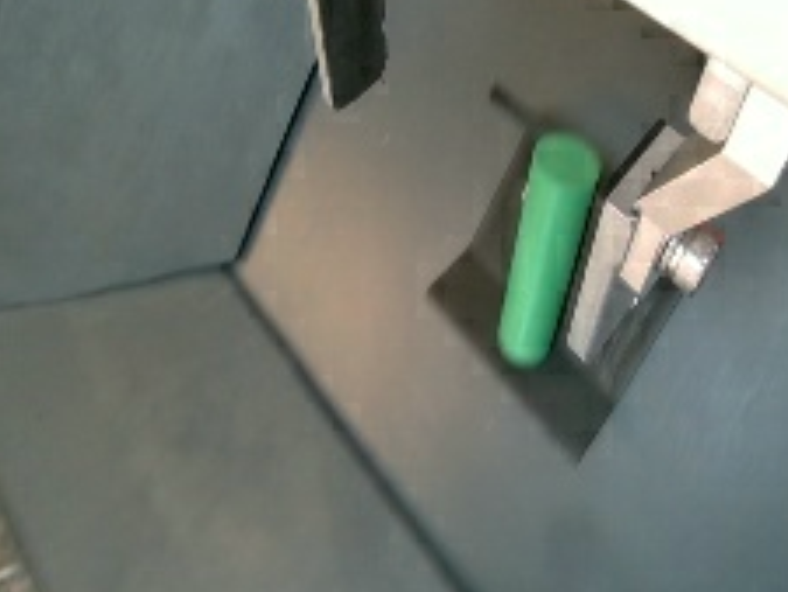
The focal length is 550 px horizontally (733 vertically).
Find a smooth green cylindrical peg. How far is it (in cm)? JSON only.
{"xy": [565, 173], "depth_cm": 25.8}
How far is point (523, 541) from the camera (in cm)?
35.9
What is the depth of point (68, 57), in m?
0.391
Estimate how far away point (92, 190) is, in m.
0.427
